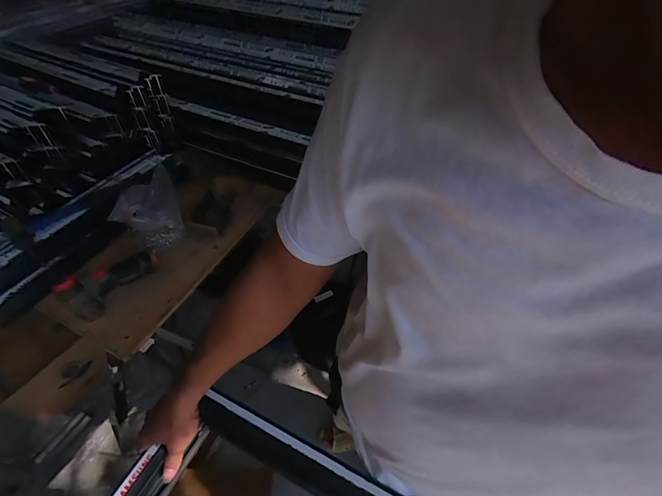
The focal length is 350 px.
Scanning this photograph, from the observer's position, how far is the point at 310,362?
1368mm

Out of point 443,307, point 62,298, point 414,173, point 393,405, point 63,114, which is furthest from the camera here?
point 63,114

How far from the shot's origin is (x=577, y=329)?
0.19 meters

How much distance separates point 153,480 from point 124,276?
0.42 meters

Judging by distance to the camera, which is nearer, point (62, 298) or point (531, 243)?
point (531, 243)

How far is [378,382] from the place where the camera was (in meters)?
0.33

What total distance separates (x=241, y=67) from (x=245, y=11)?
22.0 cm

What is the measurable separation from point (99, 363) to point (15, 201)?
0.68 metres

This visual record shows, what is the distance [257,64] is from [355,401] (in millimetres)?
1070

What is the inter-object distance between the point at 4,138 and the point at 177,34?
2.008 feet

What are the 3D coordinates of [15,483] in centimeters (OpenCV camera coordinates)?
(-94.3, 70.5, 104.6)

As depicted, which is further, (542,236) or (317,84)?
(317,84)

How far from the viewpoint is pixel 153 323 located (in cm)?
75.0

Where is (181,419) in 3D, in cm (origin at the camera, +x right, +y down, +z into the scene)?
(-20.4, 23.4, 47.7)

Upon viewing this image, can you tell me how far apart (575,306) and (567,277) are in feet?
0.06

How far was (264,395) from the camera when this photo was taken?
1251mm

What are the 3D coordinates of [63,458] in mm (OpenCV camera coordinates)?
(-864, 680, 1131)

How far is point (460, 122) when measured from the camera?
189mm

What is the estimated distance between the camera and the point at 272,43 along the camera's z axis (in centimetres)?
109.8

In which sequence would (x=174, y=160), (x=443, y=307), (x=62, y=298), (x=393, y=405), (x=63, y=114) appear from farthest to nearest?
1. (x=174, y=160)
2. (x=63, y=114)
3. (x=62, y=298)
4. (x=393, y=405)
5. (x=443, y=307)

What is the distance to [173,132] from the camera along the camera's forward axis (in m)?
0.97

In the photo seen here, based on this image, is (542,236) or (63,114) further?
(63,114)

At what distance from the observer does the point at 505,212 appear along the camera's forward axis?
0.586 ft
